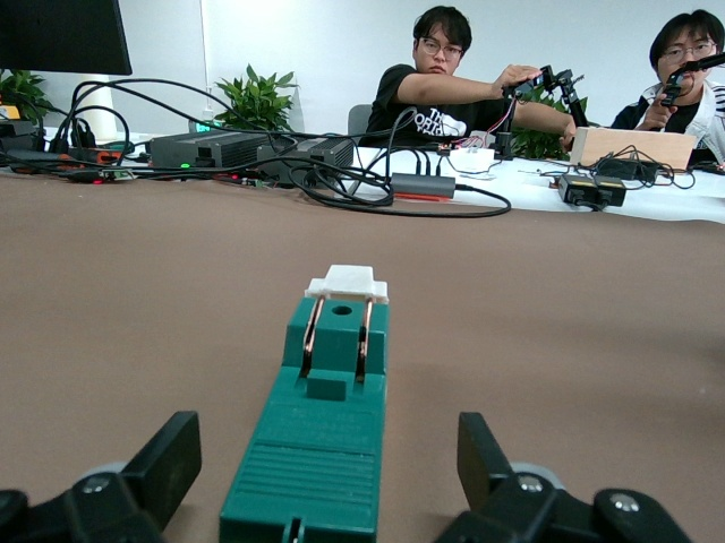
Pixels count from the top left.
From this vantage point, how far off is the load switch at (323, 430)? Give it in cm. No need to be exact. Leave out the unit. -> 15
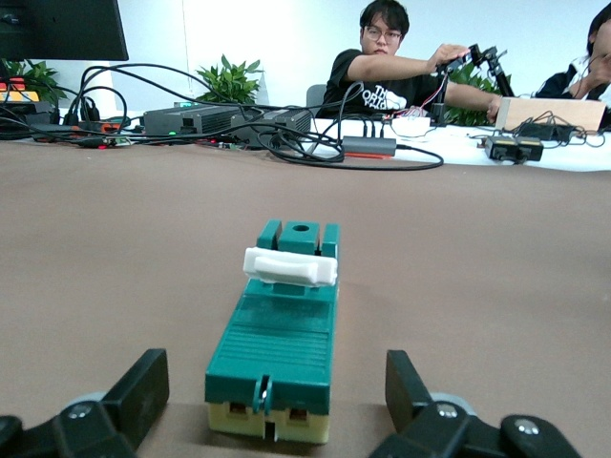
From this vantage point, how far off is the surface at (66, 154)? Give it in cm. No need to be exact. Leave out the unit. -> 59
